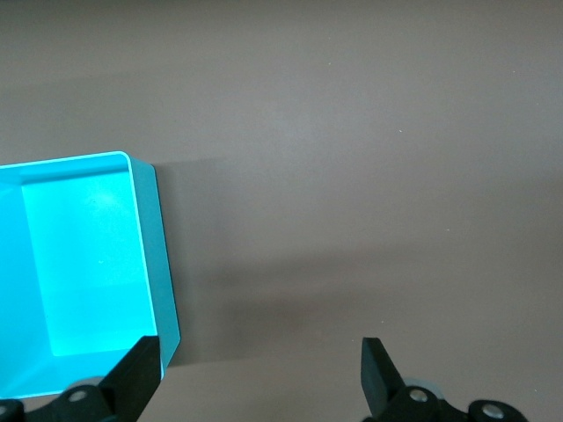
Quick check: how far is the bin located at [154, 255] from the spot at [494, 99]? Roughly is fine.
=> about 0.56 meters
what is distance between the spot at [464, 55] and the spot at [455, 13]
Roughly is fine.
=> about 0.06 meters
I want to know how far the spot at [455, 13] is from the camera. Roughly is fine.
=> about 0.51 meters
